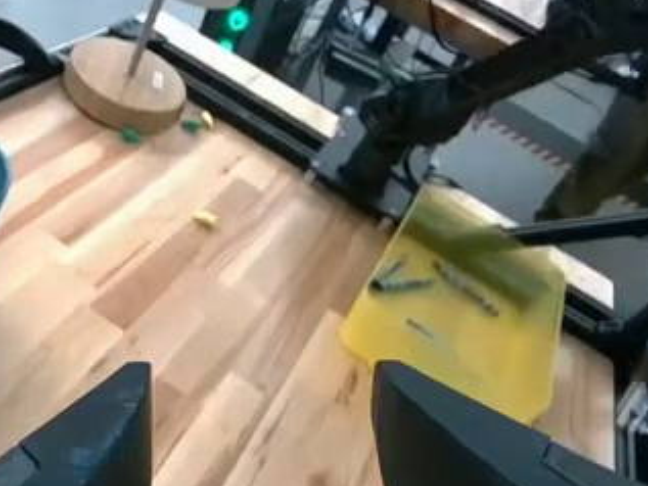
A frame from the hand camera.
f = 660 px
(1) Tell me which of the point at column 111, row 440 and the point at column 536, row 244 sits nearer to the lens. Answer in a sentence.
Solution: The point at column 111, row 440 is the nearer one.
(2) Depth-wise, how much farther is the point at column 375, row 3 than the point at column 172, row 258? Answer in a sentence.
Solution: I'd say 45.5 inches.
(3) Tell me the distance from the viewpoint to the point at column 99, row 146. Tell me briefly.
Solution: About 27.2 inches.
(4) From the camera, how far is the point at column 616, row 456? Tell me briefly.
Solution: Estimated at 27.8 inches.
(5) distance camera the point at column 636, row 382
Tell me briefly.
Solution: Estimated at 30.7 inches.
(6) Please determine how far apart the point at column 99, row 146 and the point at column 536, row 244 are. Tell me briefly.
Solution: Approximately 19.7 inches.
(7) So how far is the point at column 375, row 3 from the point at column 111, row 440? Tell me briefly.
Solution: Estimated: 71.6 inches.
